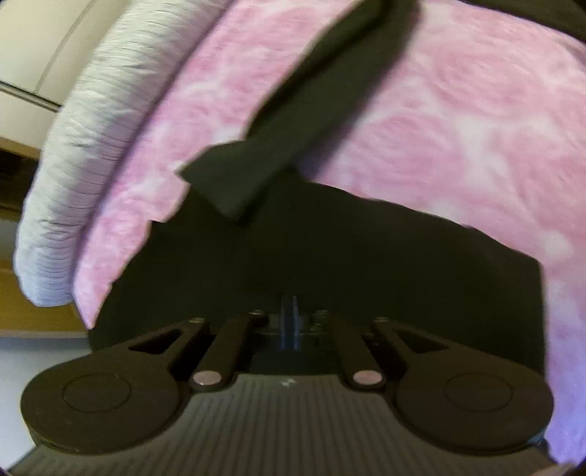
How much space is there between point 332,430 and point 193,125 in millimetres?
368

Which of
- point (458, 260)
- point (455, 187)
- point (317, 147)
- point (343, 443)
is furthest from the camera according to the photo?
point (317, 147)

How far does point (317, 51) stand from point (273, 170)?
0.473ft

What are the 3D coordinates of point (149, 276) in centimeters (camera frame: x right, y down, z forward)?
(-14.8, 4.6, 25.9)

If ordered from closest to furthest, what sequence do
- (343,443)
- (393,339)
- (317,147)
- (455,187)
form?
(343,443), (393,339), (455,187), (317,147)

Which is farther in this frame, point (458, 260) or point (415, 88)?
point (415, 88)

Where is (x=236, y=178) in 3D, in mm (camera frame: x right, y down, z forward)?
(-43, -45, 217)

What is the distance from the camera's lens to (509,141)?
0.151 meters

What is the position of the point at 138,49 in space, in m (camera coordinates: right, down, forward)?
(-0.246, -0.303, 0.315)

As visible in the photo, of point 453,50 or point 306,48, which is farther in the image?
point 306,48

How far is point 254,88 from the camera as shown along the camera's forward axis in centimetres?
28.9

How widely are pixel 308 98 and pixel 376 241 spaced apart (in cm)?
14.5

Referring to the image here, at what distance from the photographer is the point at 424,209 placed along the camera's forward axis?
0.180m

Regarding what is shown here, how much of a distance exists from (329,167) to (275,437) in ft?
0.680

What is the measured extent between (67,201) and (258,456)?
49.0 cm

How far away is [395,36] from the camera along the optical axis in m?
0.209

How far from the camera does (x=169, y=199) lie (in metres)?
0.320

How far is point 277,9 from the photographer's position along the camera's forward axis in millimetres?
308

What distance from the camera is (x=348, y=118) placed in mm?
221

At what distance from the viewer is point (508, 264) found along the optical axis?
13.0 centimetres

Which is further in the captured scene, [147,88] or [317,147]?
[147,88]

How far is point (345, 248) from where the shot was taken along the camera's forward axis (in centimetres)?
17.2
